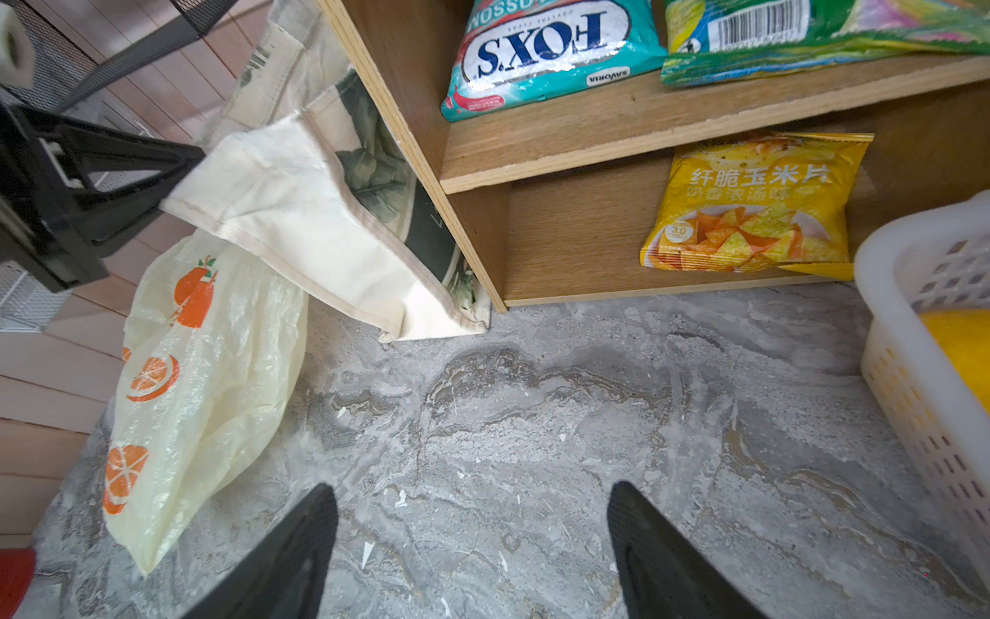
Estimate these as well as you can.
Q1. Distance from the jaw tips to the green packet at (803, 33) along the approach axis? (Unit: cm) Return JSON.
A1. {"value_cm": 11.8}

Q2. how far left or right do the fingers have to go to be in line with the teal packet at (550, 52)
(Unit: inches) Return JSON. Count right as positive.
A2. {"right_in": 1.9}

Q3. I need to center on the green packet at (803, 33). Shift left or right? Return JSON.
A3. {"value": "right"}

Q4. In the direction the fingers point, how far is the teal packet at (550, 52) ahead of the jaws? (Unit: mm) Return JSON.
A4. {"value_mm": 176}

